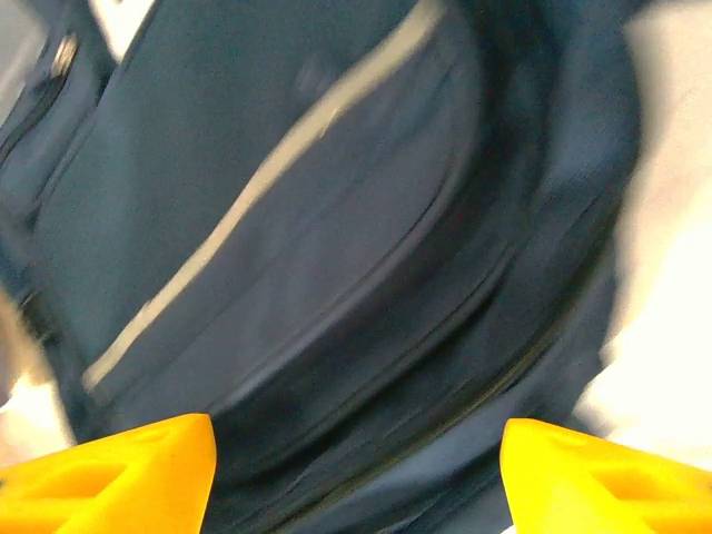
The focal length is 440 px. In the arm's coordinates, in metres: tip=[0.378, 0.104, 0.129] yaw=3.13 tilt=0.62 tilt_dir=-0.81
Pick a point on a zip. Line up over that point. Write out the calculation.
Zip: at (65, 55)
Going straight down, the gripper lands at: (446, 372)
Error right in the image ≈ -0.199 m
Error up in the image ≈ 0.149 m
Image right, in the arm's axes = (cos(yaw), sin(yaw)) = (cos(3.13), sin(3.13)) = (-1.000, 0.012)
Image up, in the arm's axes = (-sin(yaw), cos(yaw)) = (-0.012, -1.000)
Move = error right · image right + error up · image up = -0.199 · (-1.000, 0.012) + 0.149 · (-0.012, -1.000) = (0.197, -0.151) m
New position = tip + move = (0.378, 0.104) + (0.197, -0.151) = (0.575, -0.047) m
Length of the move = √(0.197² + (-0.151)²) = 0.248 m
Already lined up (within 0.02 m)? 0.248 ≥ 0.02, so no
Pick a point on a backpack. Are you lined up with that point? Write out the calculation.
Backpack: at (317, 223)
Going straight down, the gripper lands at: (446, 372)
Error right in the image ≈ -0.041 m
Error up in the image ≈ 0.053 m
Image right, in the arm's axes = (cos(yaw), sin(yaw)) = (cos(3.13), sin(3.13)) = (-1.000, 0.012)
Image up, in the arm's axes = (-sin(yaw), cos(yaw)) = (-0.012, -1.000)
Move = error right · image right + error up · image up = -0.041 · (-1.000, 0.012) + 0.053 · (-0.012, -1.000) = (0.040, -0.053) m
New position = tip + move = (0.378, 0.104) + (0.040, -0.053) = (0.418, 0.051) m
Length of the move = √(0.040² + (-0.053)²) = 0.066 m
Lined up (within 0.02 m)? 0.066 ≥ 0.02, so no
